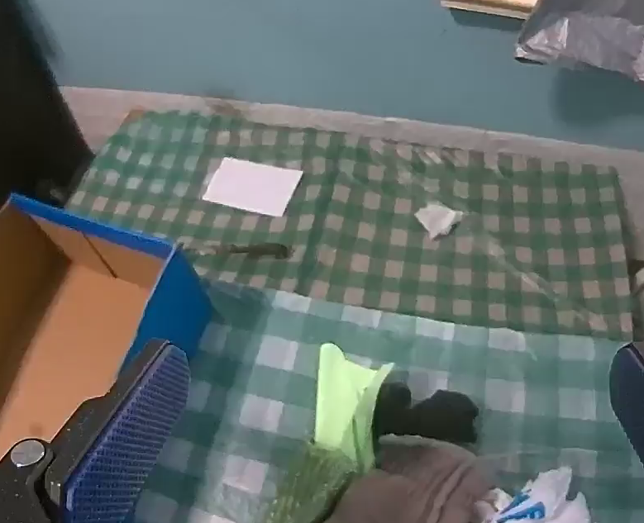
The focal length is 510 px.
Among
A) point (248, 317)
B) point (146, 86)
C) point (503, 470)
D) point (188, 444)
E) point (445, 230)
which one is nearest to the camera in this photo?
point (503, 470)

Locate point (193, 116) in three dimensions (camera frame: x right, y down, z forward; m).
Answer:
(-0.307, -0.330, 1.135)

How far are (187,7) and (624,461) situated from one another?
1020mm

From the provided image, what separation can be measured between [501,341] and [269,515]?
0.844 feet

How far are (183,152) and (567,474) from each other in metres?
1.00

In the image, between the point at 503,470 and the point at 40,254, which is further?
the point at 40,254

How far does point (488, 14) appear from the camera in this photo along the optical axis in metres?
0.74

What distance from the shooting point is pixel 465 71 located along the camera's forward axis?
0.86 meters

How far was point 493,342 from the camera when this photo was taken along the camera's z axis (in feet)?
1.47

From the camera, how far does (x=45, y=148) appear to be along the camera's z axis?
1232 millimetres

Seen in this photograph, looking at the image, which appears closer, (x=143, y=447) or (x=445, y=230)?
(x=143, y=447)

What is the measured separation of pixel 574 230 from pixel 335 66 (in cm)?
56.0

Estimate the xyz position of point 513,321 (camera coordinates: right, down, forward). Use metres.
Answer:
(0.314, 0.105, 0.800)

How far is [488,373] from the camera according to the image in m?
0.43

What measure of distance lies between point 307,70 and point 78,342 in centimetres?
70.0

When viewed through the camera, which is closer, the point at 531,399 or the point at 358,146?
the point at 531,399

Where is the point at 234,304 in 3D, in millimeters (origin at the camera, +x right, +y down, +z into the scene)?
(-87, 43, 500)

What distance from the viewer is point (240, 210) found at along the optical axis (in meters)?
1.01

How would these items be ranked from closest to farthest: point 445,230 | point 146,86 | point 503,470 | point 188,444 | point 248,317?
point 503,470, point 188,444, point 248,317, point 445,230, point 146,86

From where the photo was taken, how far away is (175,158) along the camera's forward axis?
1100mm

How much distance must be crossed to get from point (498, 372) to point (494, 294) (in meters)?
0.43

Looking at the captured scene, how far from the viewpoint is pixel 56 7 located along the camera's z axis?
97.9cm

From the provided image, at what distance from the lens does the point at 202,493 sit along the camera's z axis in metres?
0.40
